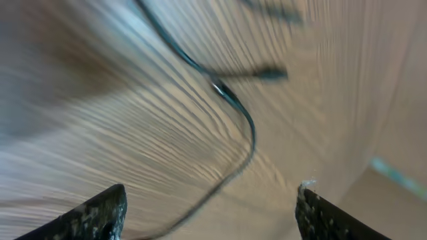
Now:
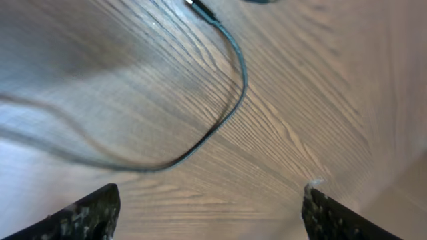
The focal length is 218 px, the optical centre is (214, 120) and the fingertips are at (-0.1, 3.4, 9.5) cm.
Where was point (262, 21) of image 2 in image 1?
[272, 93]
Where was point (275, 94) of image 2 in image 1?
[271, 147]
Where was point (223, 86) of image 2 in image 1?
[232, 150]
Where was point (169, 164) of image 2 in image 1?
[174, 224]
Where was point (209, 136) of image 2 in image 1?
[214, 193]
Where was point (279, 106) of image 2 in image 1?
[272, 156]
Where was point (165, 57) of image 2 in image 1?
[187, 135]
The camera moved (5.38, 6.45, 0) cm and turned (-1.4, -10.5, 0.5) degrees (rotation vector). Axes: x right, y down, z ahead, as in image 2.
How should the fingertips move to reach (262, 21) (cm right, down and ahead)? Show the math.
Match in image 1: (272, 93)
Lens distortion: small
Without the rotation = (272, 93) rotated by (1.4, 10.5, -0.5) degrees = (318, 85)
Shift in y = 85 - 21 = 64 px
Pixels from centre = 85 - 120 = -35 px
Depth = (focal length * move down - pixels from centre * move ahead) / shift = (218 * 6.45 - (-35) * 0) / 64 = (1406.1 - 0) / 64 = 1406.1 / 64 = 22.0 cm
Right of the camera = (x - centre x) * depth / focal length = (262 - 214) * 22.0 / 218 = 4.8 cm
Down from the camera = (y - centre y) * depth / focal length = (21 - 120) * 22.0 / 218 = -10.0 cm
From the fingertips = (right, down, depth) - fingertips = (4.8, -10.0, 22.0) - (-0.1, 3.4, 9.5) = (4.9, -13.4, 12.5) cm
Between the fingers? no
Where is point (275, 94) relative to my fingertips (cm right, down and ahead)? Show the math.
Match in image 1: (271, 147)
Lens distortion: small
Without the rotation = (271, 147) rotated by (1.4, 10.5, -0.5) degrees = (316, 143)
Shift in y = 143 - 94 = 49 px
Pixels from centre = 143 - 120 = 23 px
Depth = (focal length * move down - pixels from centre * move ahead) / shift = (218 * 6.45 - 23 * 0) / 49 = (1406.1 - 0) / 49 = 1406.1 / 49 = 28.7 cm
Right of the camera ~ 8.2 cm
Down from the camera ~ -3.5 cm
From the fingertips = (right, down, depth) - fingertips = (8.2, -3.5, 28.7) - (-0.1, 3.4, 9.5) = (8.3, -6.9, 19.2) cm
Between the fingers? no
